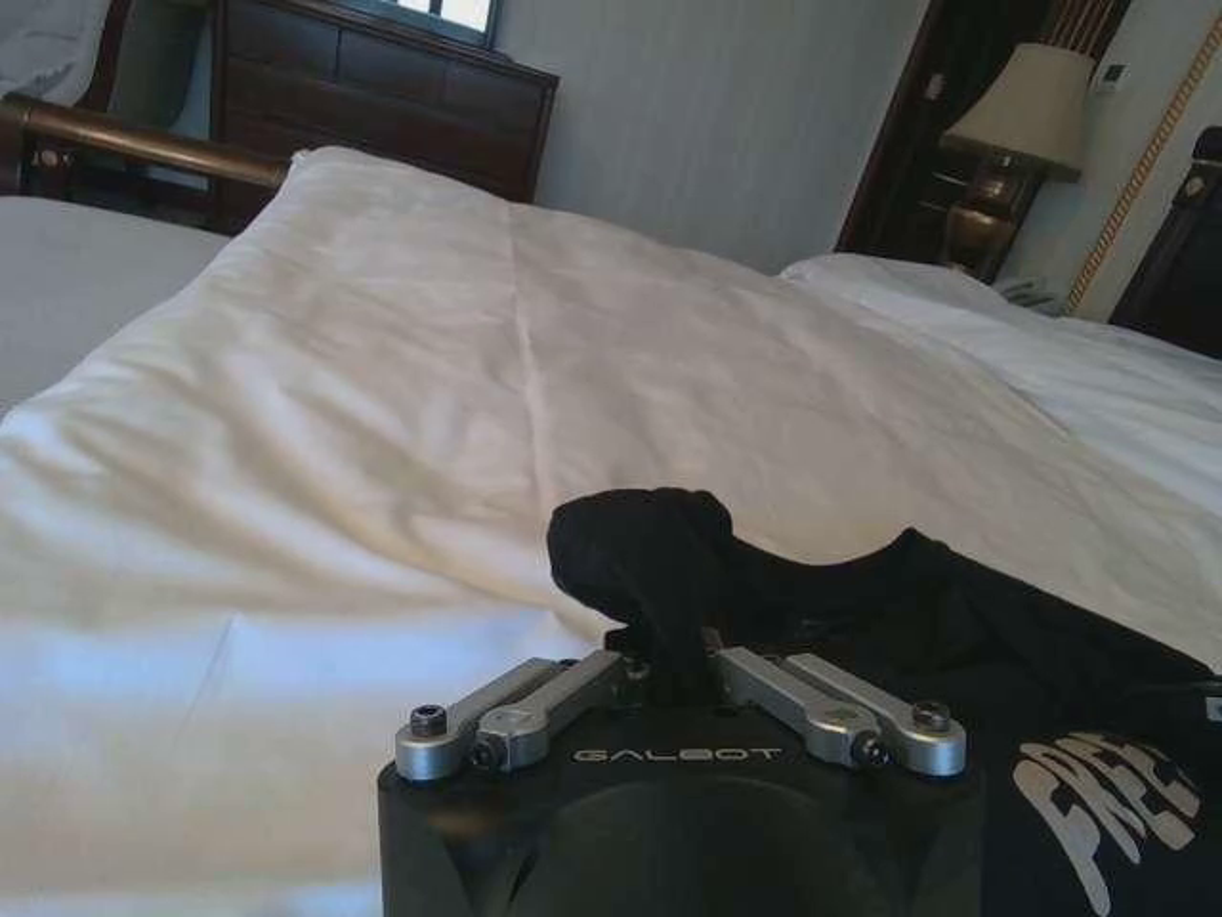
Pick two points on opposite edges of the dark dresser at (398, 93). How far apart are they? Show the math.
Physical span ≈ 113.0 cm
Endpoints: (215, 59), (549, 121)
Apparent span = √((549 - 215)² + (121 - 59)²) = 340 px
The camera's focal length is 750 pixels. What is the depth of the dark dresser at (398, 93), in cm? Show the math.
Depth = focal length · physical span / apparent span = 750 · 113.0 / 340 = 249.3 cm
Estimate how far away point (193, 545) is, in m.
0.319
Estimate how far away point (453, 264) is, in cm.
85.1
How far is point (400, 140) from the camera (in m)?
2.697
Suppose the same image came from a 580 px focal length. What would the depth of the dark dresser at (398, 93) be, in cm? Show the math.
Depth = focal length · physical span / apparent span = 580 · 113.0 / 340 = 192.8 cm
